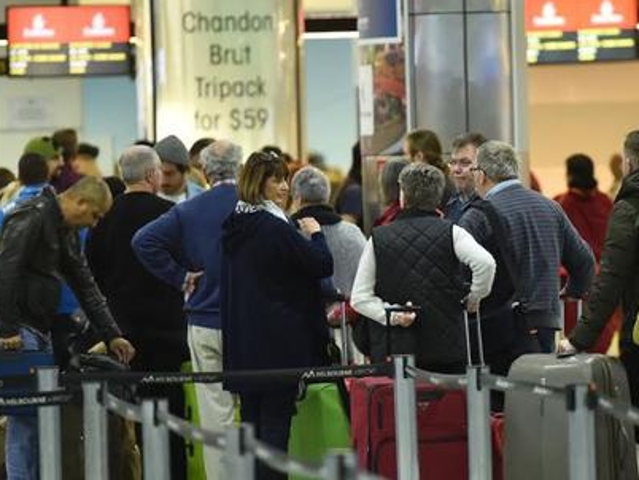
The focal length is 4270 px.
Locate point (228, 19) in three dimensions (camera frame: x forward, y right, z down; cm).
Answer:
(2890, -62, -149)

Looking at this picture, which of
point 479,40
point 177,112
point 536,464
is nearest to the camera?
point 536,464

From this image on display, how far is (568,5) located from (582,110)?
4.86 m

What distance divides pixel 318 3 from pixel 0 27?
5.34 meters

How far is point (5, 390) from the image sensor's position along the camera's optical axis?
46.4 feet

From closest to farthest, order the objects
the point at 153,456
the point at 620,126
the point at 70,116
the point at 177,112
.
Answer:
the point at 153,456 < the point at 177,112 < the point at 620,126 < the point at 70,116

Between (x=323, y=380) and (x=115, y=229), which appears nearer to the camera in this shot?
(x=323, y=380)

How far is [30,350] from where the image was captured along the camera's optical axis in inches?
712

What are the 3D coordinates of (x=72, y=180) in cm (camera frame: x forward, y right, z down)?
(2511, -145, -35)

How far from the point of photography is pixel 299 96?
2919 cm

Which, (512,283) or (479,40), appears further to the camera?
(479,40)

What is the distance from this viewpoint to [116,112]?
51049 millimetres

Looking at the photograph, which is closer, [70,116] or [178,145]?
[178,145]

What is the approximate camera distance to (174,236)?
1779 cm

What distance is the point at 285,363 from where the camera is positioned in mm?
16477

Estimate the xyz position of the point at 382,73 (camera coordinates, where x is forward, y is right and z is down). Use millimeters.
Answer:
(22815, 335, -887)

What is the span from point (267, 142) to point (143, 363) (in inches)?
400

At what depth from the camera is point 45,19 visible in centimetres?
3599

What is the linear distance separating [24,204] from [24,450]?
3.43 ft

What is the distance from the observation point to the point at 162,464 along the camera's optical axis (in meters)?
11.7

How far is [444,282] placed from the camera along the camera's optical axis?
643 inches

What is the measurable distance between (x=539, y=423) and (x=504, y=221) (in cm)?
135

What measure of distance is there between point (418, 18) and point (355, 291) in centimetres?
648
